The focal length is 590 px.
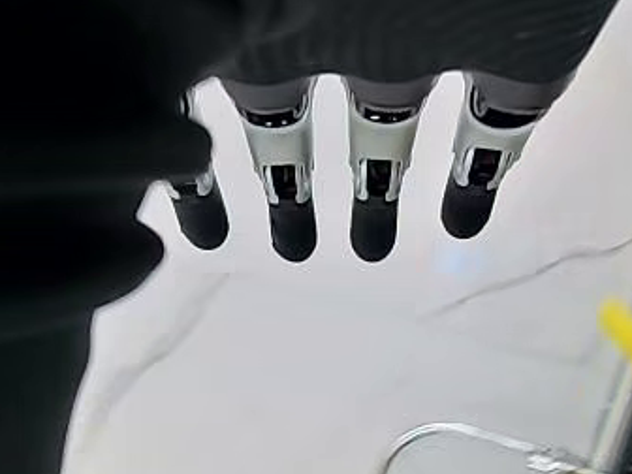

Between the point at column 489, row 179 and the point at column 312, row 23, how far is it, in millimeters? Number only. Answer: 96
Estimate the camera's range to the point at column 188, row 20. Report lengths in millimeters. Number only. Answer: 66
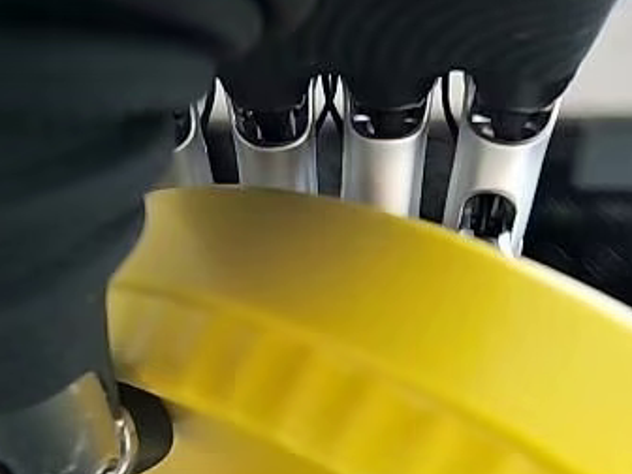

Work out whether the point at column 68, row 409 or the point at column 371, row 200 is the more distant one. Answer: point at column 371, row 200
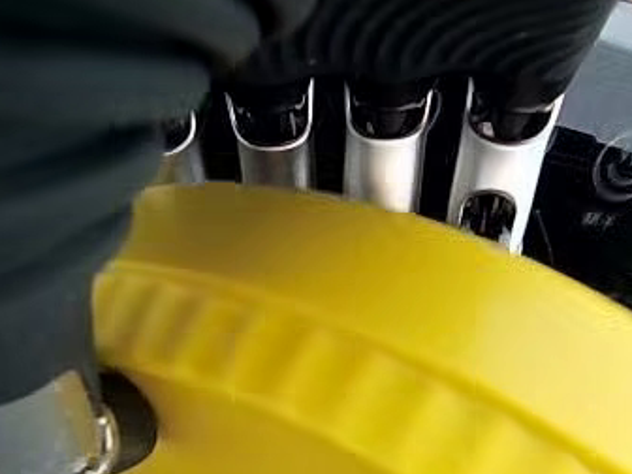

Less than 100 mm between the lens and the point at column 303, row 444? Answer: yes
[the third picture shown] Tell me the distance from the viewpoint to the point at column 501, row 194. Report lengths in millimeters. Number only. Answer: 118
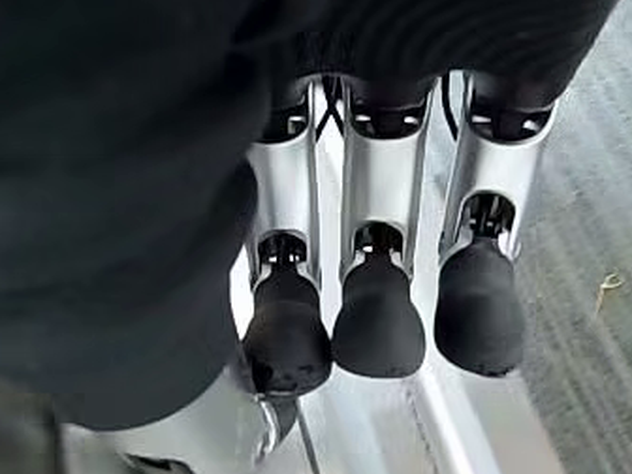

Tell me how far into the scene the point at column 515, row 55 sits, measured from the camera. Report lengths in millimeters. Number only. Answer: 71
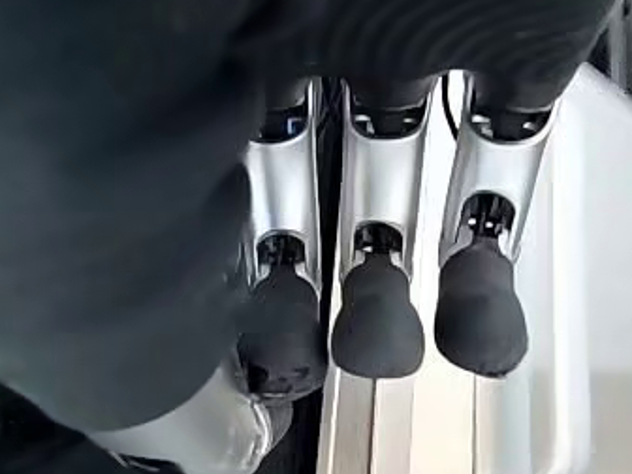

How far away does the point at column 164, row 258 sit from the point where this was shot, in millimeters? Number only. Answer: 65
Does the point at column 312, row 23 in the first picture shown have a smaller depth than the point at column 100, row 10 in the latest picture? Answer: no
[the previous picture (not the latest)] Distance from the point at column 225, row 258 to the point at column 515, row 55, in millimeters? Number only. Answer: 40
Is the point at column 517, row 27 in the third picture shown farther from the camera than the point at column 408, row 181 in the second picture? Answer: no
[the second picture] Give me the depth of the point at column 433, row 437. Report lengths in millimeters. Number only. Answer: 70
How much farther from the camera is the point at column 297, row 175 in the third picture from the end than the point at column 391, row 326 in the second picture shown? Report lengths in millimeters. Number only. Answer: 39
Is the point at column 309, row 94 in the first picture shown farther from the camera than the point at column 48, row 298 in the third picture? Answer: yes
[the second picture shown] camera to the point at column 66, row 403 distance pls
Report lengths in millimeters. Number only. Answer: 77
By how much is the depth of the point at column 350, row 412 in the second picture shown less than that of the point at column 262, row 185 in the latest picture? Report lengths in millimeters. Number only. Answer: 38
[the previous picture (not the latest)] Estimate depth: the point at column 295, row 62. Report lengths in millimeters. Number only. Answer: 69
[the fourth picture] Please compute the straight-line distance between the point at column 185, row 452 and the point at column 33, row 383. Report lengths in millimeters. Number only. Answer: 30
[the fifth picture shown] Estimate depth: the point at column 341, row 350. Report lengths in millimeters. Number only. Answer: 113
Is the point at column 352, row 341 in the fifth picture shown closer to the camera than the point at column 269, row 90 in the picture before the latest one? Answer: no
